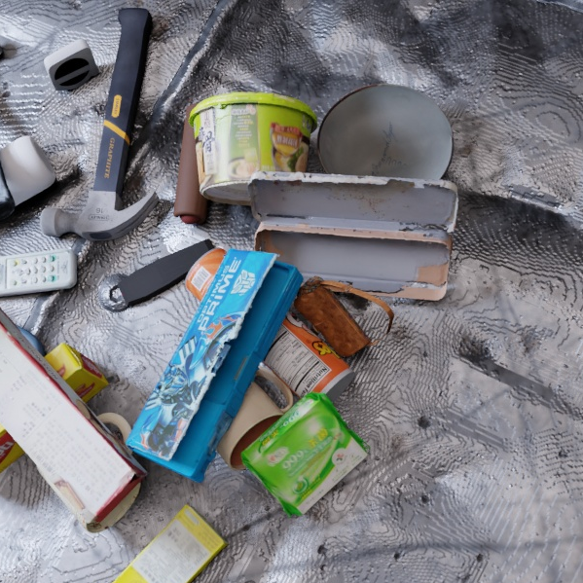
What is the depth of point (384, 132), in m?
0.99
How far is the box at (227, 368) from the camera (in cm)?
92.1
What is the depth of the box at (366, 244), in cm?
96.1
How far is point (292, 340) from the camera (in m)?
0.96
